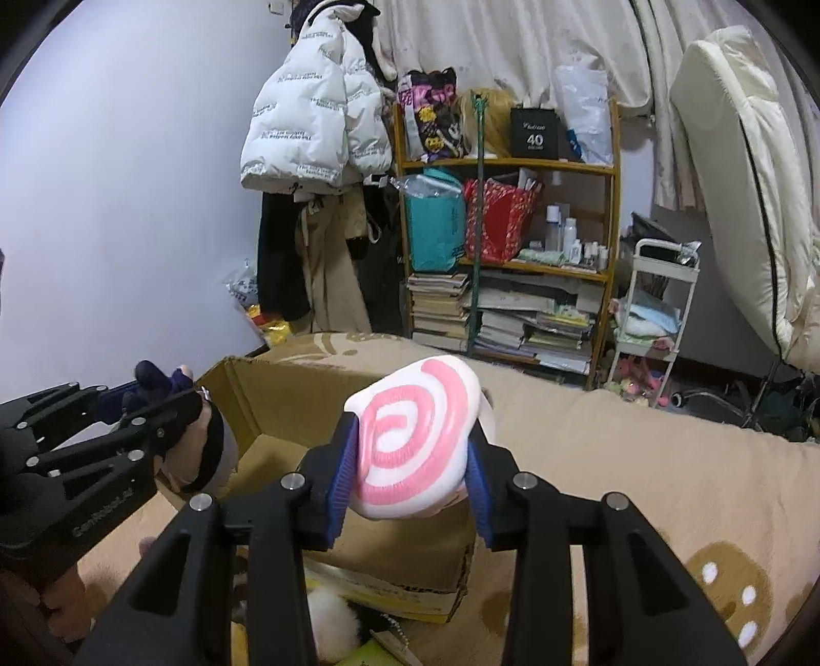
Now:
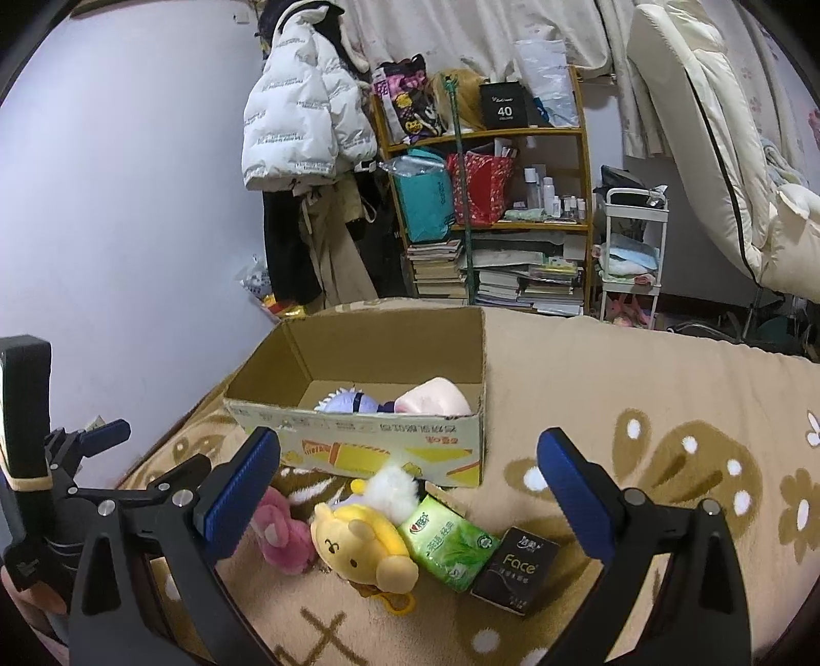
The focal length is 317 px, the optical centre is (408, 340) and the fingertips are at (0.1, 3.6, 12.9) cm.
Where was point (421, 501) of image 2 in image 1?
[362, 644]
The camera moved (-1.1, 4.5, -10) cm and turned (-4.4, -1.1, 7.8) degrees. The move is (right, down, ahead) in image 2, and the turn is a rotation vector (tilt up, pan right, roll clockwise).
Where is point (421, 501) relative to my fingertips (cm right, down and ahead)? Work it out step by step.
In image 1: (362, 644)
Lens distortion: too large to triangulate
Depth ≈ 24.1 cm
Right of the camera ≈ 1.1 cm
Down from the camera ≈ 13.5 cm
From the fingertips = (right, down, depth) - fingertips = (1.1, 13.5, 24.1) - (0.1, 3.6, 12.9) = (1.0, 9.9, 11.2) cm
Between the fingers? no
